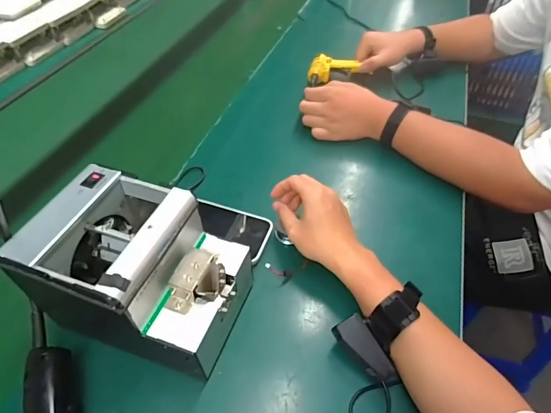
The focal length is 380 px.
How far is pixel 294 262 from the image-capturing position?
496 millimetres

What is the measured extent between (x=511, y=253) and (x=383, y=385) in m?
0.44

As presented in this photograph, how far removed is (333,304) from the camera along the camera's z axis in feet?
1.51

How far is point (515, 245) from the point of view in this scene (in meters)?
0.66

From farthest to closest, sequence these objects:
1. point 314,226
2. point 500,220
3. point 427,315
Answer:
point 500,220 > point 314,226 > point 427,315

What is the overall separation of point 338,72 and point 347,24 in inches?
11.36

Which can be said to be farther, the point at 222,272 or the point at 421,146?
the point at 421,146

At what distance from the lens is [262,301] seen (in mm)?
481

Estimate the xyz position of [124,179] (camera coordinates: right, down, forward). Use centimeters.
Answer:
(-15.4, -2.8, 39.9)

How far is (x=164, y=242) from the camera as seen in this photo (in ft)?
1.15

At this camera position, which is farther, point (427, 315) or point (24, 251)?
point (427, 315)

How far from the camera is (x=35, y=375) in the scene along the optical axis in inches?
14.35

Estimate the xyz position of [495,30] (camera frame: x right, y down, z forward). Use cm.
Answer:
(48.4, -38.8, 79.6)

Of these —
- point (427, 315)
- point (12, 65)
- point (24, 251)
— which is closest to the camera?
point (24, 251)

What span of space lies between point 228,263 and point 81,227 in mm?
143

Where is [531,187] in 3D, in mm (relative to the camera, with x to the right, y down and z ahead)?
(358, -27, 502)

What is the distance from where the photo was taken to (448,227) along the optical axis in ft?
2.02

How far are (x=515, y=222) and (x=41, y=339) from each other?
76.3 centimetres

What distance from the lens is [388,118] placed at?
2.008 feet

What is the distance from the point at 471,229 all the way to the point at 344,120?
0.34 meters

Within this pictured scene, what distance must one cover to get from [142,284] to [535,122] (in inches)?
31.55

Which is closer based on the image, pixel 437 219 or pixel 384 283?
pixel 384 283

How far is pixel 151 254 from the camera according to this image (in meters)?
0.34
